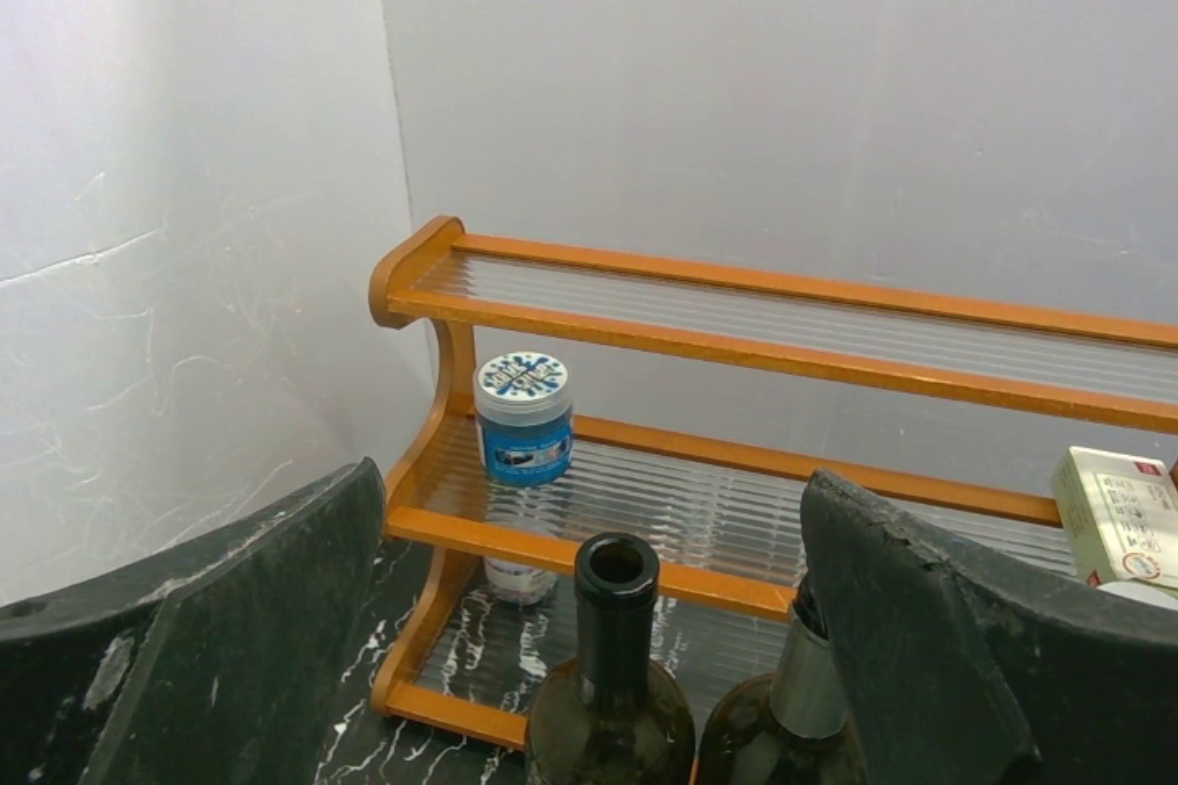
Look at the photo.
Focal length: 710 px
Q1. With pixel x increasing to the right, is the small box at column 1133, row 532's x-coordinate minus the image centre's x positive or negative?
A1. positive

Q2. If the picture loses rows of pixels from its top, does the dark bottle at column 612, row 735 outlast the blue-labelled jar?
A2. yes

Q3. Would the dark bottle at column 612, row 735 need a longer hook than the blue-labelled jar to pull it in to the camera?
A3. no

